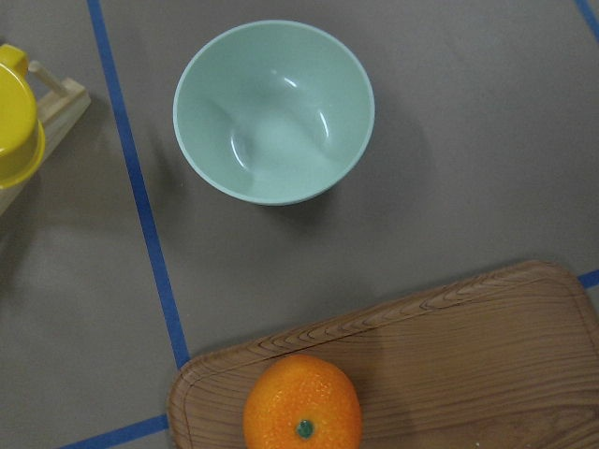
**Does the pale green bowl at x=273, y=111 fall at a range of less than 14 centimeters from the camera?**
no

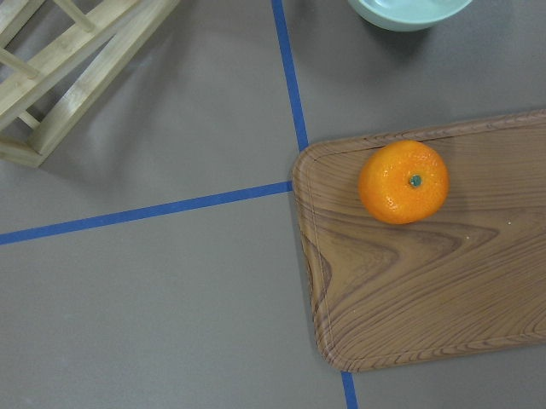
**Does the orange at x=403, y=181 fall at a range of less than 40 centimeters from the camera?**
yes

